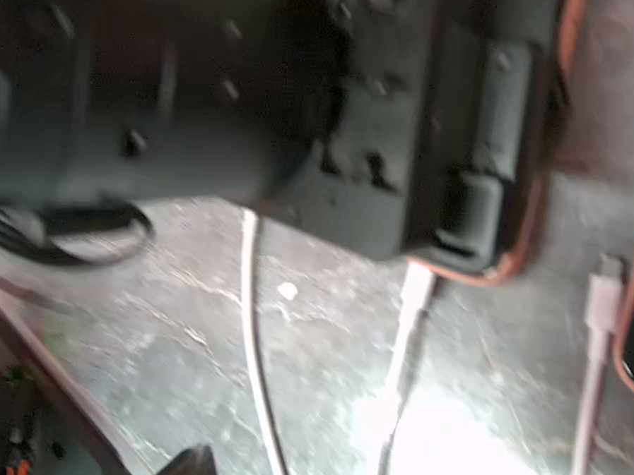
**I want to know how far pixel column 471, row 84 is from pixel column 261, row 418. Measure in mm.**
185mm

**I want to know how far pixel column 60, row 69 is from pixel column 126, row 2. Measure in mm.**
13mm

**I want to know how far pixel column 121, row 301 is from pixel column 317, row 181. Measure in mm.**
244mm

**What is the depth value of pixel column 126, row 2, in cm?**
7.3cm

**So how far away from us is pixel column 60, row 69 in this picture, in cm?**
7.1cm

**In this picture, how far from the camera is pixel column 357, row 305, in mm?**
216mm

